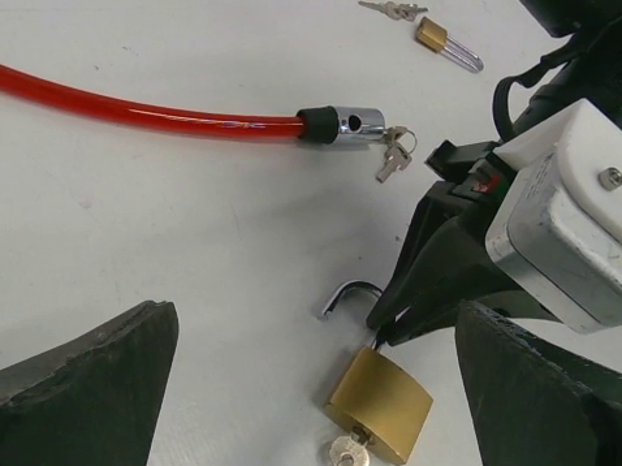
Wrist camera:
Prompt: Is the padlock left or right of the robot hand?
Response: Right

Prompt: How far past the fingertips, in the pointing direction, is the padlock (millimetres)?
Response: 21 millimetres

